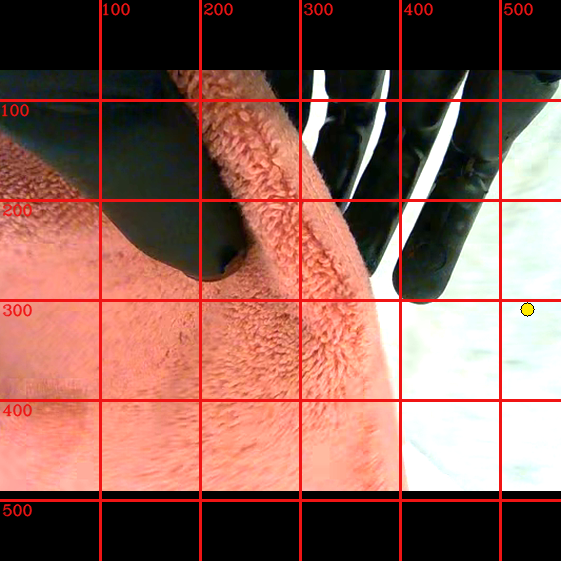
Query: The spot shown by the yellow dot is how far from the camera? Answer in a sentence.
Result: The spot shown by the yellow dot sits about 46.3 cm away.
